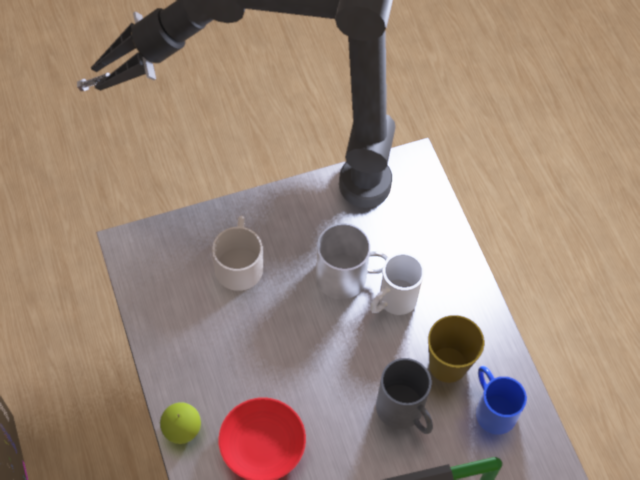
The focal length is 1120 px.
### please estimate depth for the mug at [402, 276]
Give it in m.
1.94

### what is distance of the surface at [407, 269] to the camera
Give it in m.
1.91

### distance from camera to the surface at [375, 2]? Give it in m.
1.57

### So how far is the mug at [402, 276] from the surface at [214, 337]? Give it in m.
0.34

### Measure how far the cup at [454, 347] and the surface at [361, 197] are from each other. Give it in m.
0.32

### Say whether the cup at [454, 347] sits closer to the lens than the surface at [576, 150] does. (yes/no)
yes

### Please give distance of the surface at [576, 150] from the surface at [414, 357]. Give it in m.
1.26

